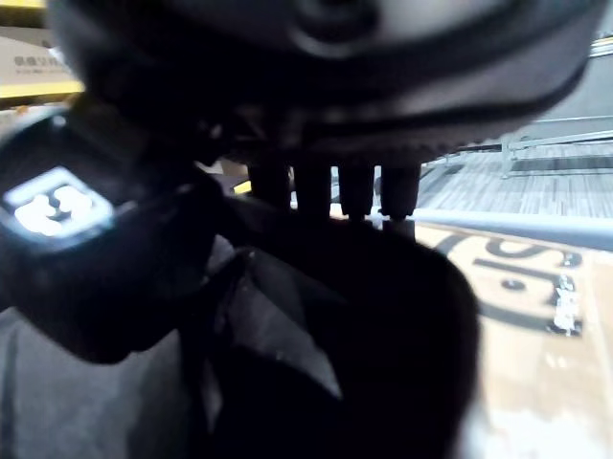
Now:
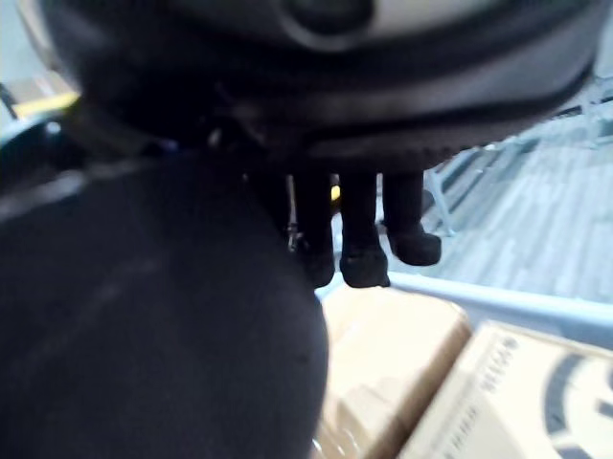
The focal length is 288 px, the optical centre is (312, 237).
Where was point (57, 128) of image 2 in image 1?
on the gripper
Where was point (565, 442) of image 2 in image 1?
hidden
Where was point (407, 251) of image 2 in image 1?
moved
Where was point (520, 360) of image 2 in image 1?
hidden
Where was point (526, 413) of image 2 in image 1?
hidden
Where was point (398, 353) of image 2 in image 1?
hidden
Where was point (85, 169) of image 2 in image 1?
moved
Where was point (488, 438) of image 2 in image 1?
hidden
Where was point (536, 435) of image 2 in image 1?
hidden
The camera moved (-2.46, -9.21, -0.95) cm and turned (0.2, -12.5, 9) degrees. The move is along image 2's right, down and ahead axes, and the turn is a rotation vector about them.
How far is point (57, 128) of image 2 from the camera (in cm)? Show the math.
Same point in image 1: it moves with the camera, so can't triangulate
Depth ≈ 4.8 cm
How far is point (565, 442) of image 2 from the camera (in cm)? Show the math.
Same point in image 1: hidden, so can't triangulate
Depth ≈ 14.3 cm
